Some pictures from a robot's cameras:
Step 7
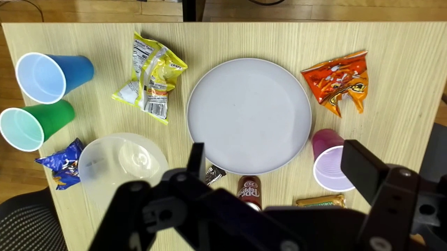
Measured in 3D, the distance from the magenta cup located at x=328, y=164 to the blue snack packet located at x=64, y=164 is 0.590 m.
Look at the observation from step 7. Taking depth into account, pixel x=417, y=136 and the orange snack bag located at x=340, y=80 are 0.224 m apart.
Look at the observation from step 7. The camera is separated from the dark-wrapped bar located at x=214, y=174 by 0.594 m.
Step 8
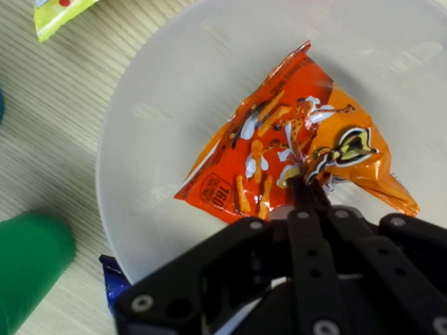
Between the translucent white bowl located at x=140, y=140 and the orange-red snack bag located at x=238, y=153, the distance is 0.056 m.
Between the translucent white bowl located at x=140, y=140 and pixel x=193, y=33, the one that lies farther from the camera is the translucent white bowl located at x=140, y=140.
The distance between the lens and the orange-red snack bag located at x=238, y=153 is 0.168 m.
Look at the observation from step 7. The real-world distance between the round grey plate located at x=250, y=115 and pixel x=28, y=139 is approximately 0.472 m.
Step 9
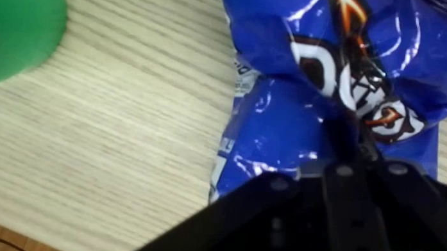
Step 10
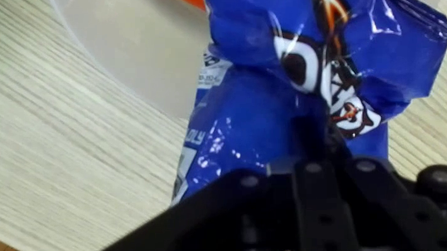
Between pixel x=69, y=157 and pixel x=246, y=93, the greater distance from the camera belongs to pixel x=69, y=157.
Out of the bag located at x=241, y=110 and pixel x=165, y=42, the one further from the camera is pixel x=165, y=42.
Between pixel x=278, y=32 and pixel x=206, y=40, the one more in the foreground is pixel x=278, y=32.
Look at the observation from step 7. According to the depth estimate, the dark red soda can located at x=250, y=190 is 0.548 m from the camera.
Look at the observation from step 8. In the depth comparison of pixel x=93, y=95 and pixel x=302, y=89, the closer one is pixel x=302, y=89.
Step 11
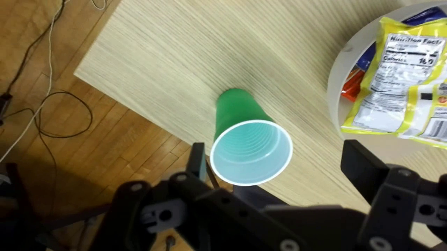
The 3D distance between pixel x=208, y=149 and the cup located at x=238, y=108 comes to 0.141 m.
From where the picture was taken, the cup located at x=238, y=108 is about 0.298 m away.
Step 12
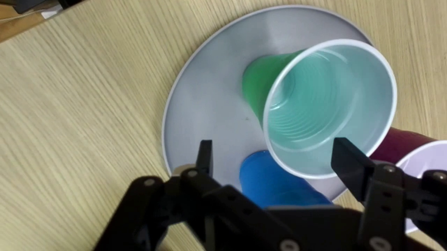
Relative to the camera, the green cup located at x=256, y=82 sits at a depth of 0.204 m.
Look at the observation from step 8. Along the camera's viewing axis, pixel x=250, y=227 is 0.118 m out.
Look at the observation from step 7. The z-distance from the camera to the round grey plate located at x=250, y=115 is 0.552 m.
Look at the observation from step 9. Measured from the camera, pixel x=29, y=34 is 0.179 m away.
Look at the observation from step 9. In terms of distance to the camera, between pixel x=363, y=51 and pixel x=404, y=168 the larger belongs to pixel x=363, y=51.
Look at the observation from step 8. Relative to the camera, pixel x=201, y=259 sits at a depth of 0.102 m.
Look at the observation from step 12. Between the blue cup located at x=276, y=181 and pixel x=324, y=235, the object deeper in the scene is the blue cup located at x=276, y=181.
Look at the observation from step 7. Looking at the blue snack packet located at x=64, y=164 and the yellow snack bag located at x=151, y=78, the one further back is the blue snack packet.
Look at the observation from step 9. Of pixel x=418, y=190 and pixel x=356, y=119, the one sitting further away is pixel x=356, y=119.
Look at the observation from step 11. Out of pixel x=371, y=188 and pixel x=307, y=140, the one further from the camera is pixel x=307, y=140.
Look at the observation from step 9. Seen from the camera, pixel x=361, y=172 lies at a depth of 0.119 m.
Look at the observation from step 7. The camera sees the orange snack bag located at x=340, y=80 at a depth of 0.459 m.
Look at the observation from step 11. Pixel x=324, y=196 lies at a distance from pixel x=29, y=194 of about 1.532 m.
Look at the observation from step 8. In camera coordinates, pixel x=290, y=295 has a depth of 0.089 m.
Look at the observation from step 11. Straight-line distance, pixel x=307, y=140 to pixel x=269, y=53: 0.172 m.
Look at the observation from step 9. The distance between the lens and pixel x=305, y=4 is 0.143 m.
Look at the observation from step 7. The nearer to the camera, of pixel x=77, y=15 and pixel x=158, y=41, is pixel x=158, y=41.
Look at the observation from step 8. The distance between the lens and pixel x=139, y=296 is 0.089 m.
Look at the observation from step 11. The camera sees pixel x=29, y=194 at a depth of 1.365 m.
